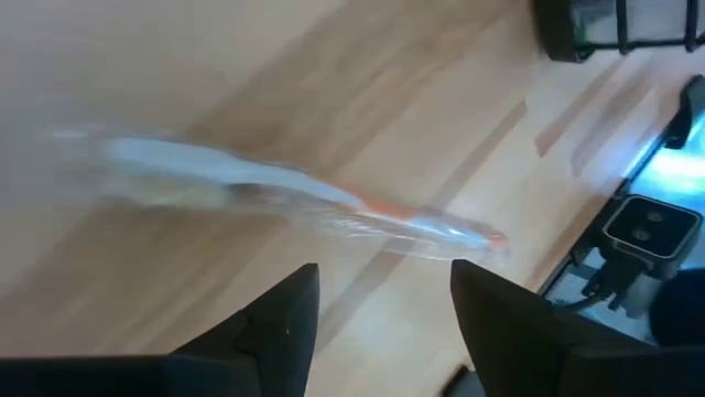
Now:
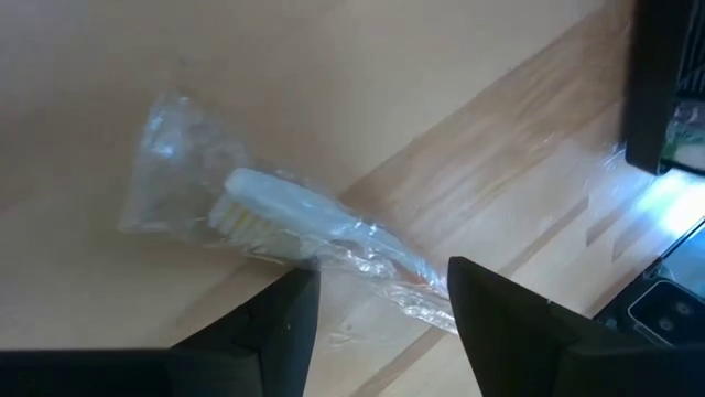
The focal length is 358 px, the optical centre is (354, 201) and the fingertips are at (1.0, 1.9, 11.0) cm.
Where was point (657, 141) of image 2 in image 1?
[566, 25]
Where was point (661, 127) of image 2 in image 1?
[566, 9]
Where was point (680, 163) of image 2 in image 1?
[594, 43]
